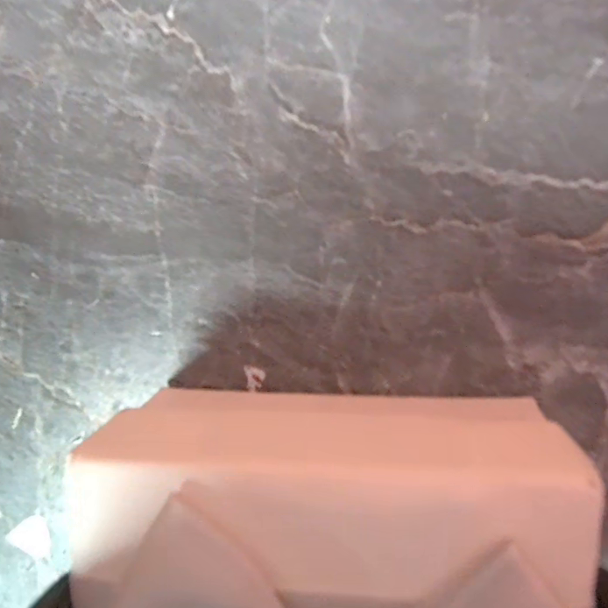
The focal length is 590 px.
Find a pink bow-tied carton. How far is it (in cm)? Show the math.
Position in the image: (338, 559)
Edges: (74, 601), (593, 601)
Size in the image = 593 - 74 = 519 px
Real size: about 7.1 cm
Depth = focal length * real size / size in the image = 590 * 7.1 / 519 = 8.1 cm
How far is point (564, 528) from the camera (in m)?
0.077
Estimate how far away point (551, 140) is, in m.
0.106
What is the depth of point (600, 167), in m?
0.105
